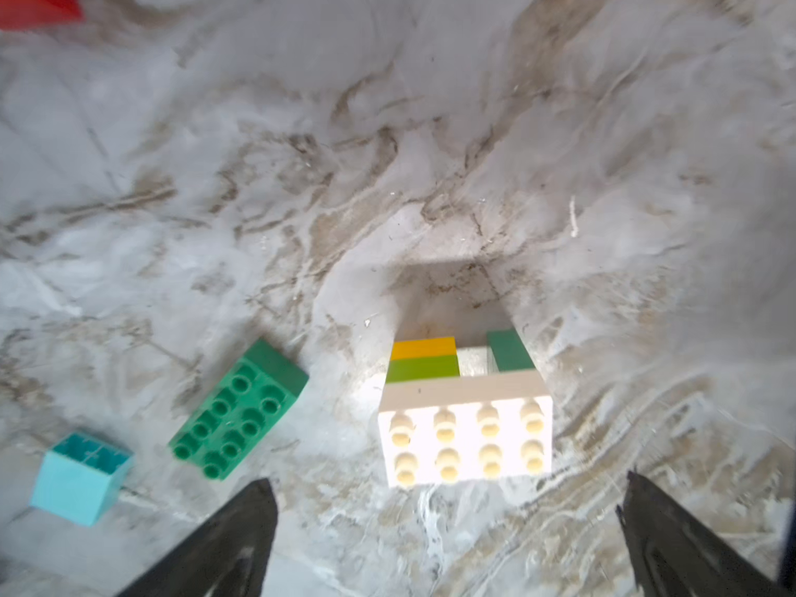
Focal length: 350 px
How far should you strafe to line up with the long green brick seen at [257, 391]? left 8.9 cm
which way to nudge the arm for the light blue brick seen at [83, 469], left or right left
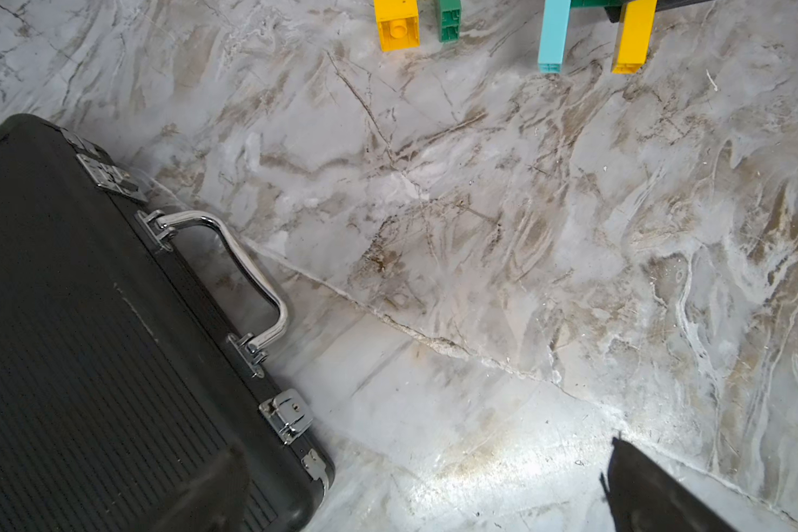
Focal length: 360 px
How far should you strafe to line up with the yellow brick seen at [395, 7]? left 2.3 cm
which way to nudge the arm for the black briefcase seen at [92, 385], left or right left
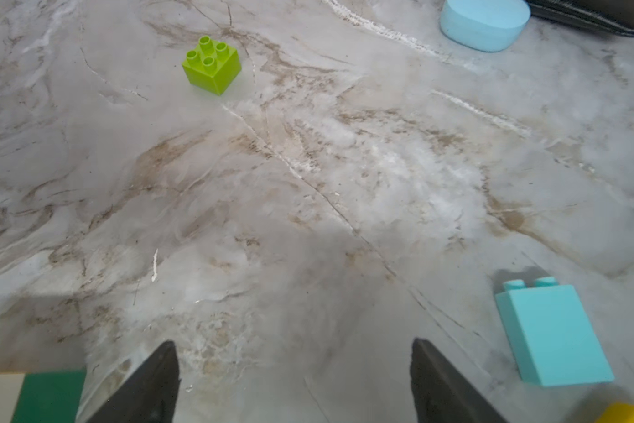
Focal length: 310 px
How far should you strafe to line up with the light blue brick? right 11.9 cm
